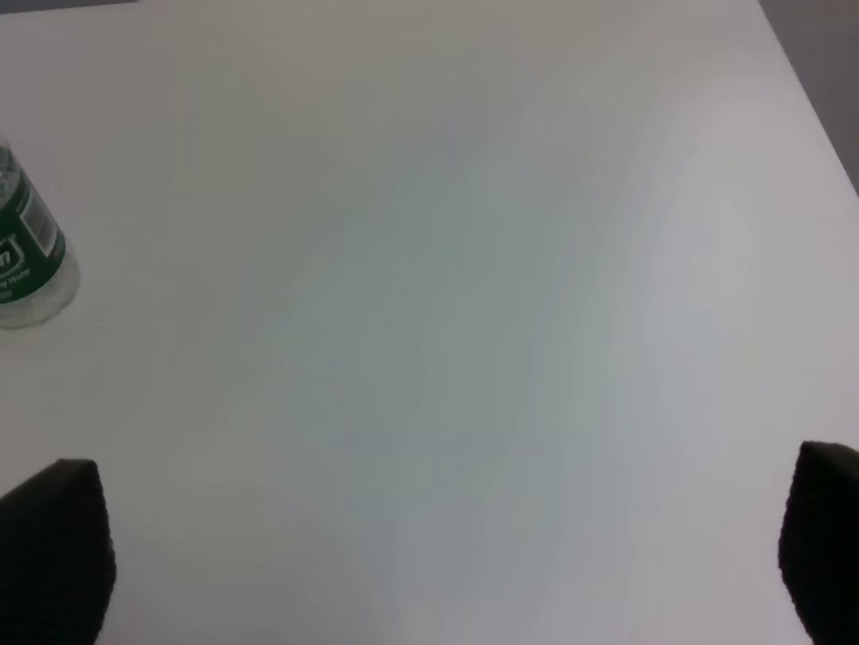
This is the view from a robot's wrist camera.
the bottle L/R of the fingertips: Left
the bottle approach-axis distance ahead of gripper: 28.5 centimeters
